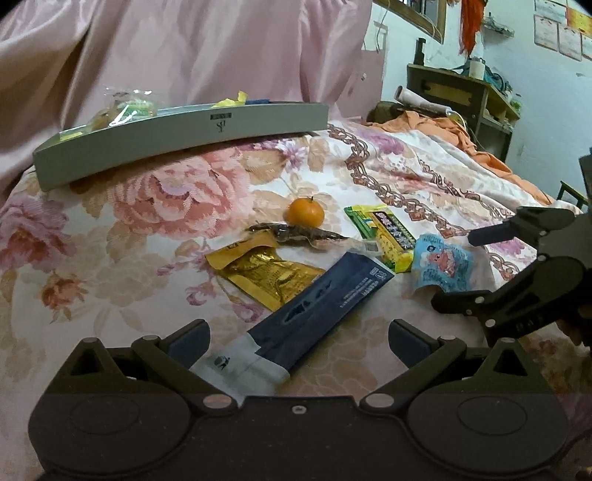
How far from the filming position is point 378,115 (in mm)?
936

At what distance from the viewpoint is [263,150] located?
29.5cm

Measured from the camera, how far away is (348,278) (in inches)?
8.23

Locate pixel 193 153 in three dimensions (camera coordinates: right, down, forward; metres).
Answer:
(-0.107, -0.104, 0.255)

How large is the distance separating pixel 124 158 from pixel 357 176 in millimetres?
316

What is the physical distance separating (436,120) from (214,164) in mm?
816

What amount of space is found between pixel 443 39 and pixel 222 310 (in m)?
1.658

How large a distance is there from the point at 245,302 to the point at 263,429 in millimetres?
147

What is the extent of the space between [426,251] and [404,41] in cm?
116.0

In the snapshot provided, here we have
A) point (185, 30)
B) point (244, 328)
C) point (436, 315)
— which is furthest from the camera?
point (185, 30)

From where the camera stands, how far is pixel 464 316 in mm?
190

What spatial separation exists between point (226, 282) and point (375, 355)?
0.121 meters

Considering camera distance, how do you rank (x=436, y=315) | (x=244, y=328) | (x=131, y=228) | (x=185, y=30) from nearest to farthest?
(x=244, y=328) → (x=436, y=315) → (x=131, y=228) → (x=185, y=30)

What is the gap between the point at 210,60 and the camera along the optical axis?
0.431 metres

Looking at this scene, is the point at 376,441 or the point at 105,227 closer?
the point at 376,441

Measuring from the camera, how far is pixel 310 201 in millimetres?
273

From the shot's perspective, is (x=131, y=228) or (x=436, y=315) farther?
(x=131, y=228)

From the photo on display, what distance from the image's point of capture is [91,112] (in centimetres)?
33.8

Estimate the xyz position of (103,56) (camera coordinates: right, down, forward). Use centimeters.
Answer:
(-36.5, -37.0, 31.3)

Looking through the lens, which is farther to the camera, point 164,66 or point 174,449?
point 164,66

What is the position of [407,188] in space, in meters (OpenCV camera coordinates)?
(0.170, -0.105, 0.401)

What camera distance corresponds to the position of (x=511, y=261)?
0.280m

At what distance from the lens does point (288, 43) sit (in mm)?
562
